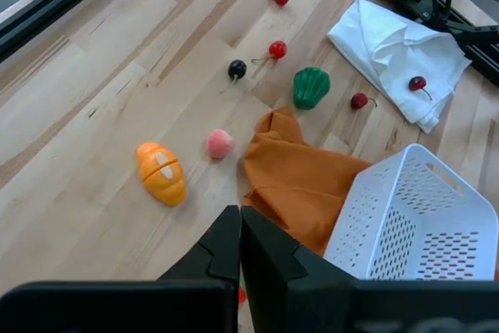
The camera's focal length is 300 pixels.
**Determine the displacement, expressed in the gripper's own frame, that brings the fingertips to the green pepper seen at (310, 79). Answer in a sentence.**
In the end effector's own frame, reaching the green pepper seen at (310, 79) takes a move of 0.112 m to the right, 0.033 m up and 0.314 m forward.

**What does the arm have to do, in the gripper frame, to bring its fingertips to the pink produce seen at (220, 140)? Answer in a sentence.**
The hand-frame displacement from the fingertips to the pink produce seen at (220, 140) is 0.007 m to the left, 0.030 m down and 0.233 m forward.

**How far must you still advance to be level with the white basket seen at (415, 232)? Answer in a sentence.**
Projected onto the approach axis, the distance from the fingertips to the white basket seen at (415, 232) comes to 0.259 m.

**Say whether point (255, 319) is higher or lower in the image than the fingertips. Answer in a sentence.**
Point (255, 319) is lower in the image.

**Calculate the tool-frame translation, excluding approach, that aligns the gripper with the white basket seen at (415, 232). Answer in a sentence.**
In the gripper's own frame, pointing the fingers straight at the white basket seen at (415, 232) calls for a shift of 0.262 m to the right and 0.166 m down.

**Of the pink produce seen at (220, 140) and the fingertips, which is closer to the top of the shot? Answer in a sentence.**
The pink produce seen at (220, 140) is nearer the top of the shot than the fingertips.

